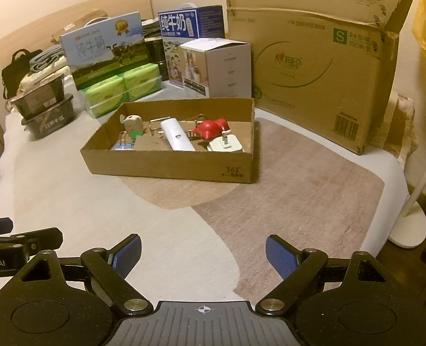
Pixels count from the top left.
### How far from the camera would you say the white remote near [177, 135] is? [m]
0.466 meters

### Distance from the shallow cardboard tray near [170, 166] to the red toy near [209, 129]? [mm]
113 millimeters

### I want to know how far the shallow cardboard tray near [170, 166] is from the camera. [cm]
39.7 centimeters

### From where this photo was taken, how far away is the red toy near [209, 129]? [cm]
45.1 centimeters

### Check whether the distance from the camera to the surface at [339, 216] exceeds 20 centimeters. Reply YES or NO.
YES

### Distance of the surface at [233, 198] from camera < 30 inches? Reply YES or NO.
YES

